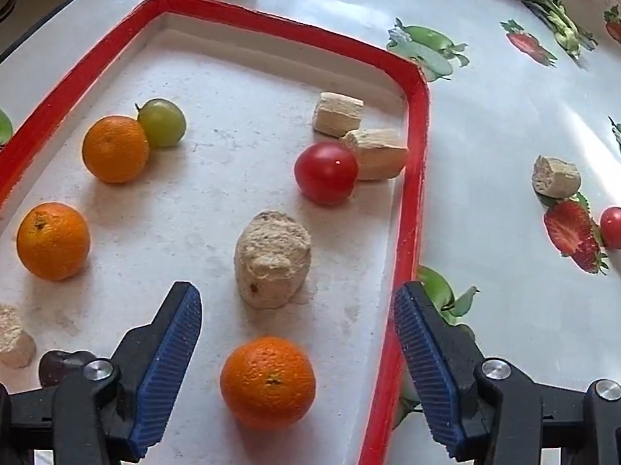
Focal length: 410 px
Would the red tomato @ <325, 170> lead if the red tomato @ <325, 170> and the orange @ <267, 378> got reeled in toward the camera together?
No.
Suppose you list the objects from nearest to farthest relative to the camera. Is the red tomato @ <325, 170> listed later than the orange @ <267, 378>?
Yes.
